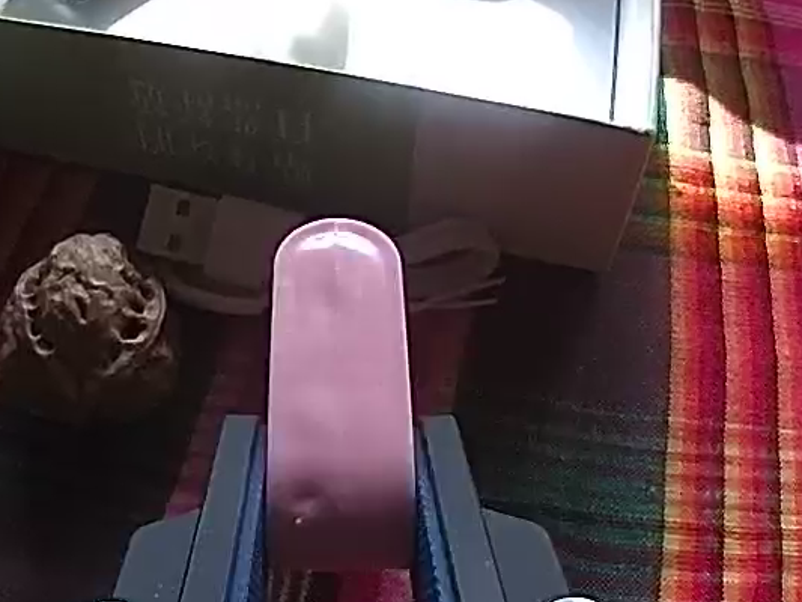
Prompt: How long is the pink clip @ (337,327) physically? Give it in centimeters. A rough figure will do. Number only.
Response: 5

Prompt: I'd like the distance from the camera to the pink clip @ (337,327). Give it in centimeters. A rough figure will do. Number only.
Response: 12

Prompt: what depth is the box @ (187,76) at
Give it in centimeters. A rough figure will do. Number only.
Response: 15

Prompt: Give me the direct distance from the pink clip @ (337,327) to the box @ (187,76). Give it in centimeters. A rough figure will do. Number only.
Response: 6

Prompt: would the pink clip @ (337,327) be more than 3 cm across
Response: No.

